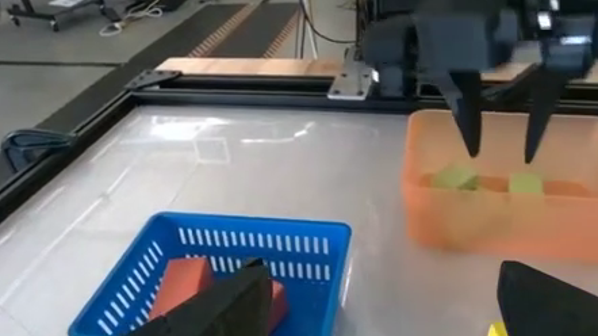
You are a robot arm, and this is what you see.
[request] Is pixel (x=268, y=18) nearer than 8000 mm to the camera or not? True or false?
[reply] True
[request] Guess how far pixel (x=563, y=251) is from the lens.
[reply] 315 mm
[request] i need the depth for pixel (x=8, y=107)
[reply] 2863 mm
